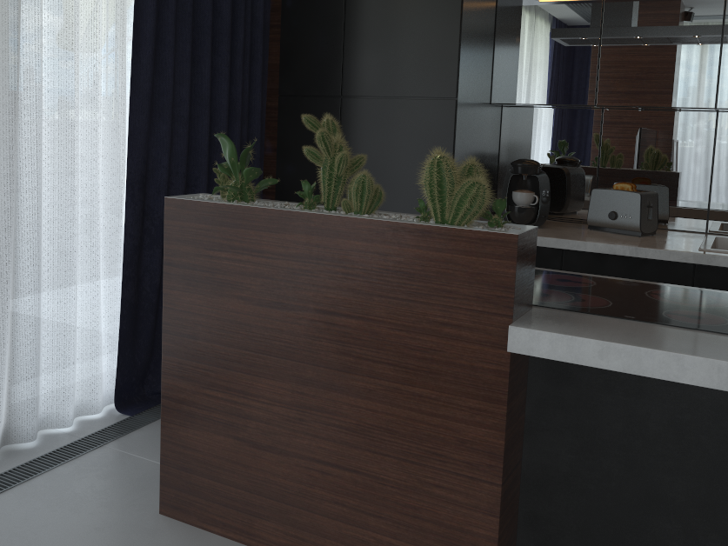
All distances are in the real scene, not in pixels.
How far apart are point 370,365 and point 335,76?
1.99 meters

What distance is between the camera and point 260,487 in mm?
2180

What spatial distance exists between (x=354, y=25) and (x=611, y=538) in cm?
244

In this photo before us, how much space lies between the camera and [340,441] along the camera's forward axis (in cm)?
204

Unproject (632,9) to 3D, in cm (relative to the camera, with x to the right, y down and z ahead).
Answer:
(120, -117, 339)

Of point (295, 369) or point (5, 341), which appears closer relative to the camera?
point (295, 369)

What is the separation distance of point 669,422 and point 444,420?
511mm

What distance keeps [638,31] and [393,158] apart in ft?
4.01

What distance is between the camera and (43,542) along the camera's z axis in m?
2.18

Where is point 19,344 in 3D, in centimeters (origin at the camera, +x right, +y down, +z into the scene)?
(-122, 25, 271)

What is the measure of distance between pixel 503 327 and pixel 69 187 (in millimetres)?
1744

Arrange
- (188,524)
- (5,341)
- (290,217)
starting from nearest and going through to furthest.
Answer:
(290,217)
(188,524)
(5,341)

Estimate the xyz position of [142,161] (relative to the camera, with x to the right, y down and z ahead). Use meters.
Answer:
(-0.89, -0.44, 3.01)

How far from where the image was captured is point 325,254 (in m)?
1.97

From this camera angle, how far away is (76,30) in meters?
2.64

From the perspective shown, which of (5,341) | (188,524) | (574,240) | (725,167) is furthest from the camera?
(725,167)

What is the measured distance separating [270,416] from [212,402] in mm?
199

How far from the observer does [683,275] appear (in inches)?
119

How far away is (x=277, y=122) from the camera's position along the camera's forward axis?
375 centimetres

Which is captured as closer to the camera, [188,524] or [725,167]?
[188,524]

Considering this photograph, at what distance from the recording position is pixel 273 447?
7.02ft

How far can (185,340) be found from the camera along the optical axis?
2228 mm

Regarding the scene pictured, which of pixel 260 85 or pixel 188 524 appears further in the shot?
pixel 260 85
